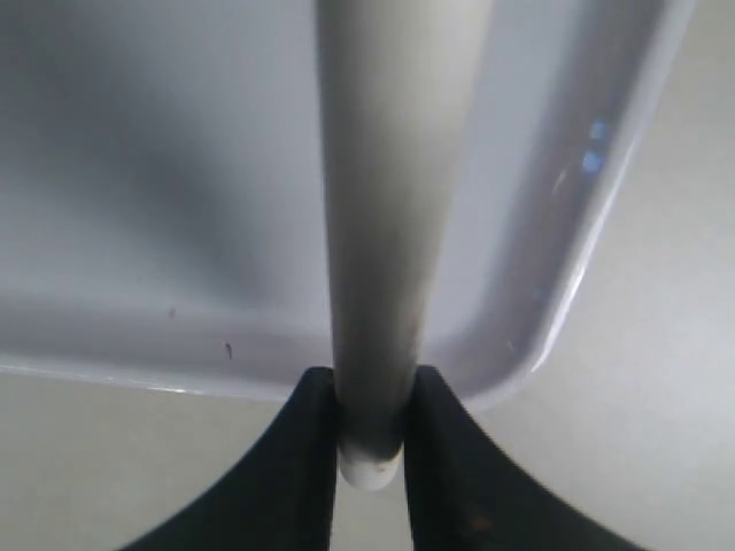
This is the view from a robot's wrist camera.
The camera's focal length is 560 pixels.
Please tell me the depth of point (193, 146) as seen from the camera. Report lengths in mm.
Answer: About 132 mm
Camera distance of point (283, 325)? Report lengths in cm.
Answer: About 15.5 cm
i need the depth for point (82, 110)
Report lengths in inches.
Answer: About 5.0 in
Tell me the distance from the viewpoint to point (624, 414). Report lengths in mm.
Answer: About 179 mm
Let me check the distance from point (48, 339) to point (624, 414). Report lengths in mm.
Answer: About 169 mm
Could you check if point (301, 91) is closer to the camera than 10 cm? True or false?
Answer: False
